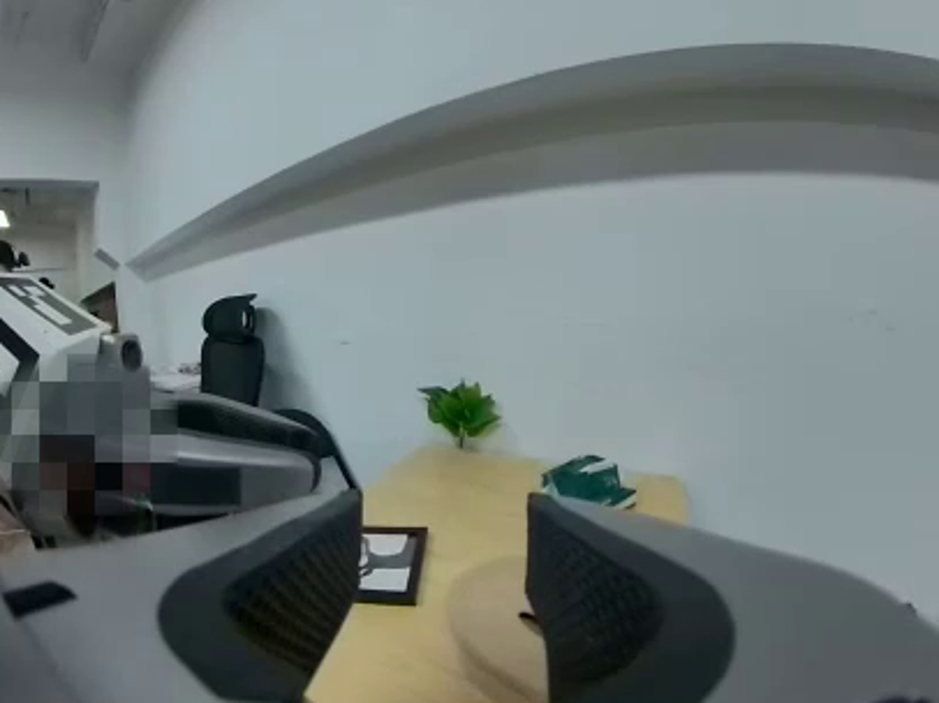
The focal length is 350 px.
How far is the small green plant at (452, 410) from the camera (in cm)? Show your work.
Physical size ≈ 13.3 cm
Opposite edges: (434, 422), (482, 394)
Size in pixels = √((482 - 434)² + (422 - 394)²) = 56 px
Distance = focal length · physical size / size in pixels = 350 · 13.3 / 56 = 83.1 cm
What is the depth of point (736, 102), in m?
0.461
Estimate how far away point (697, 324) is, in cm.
56.3
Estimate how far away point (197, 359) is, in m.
1.767
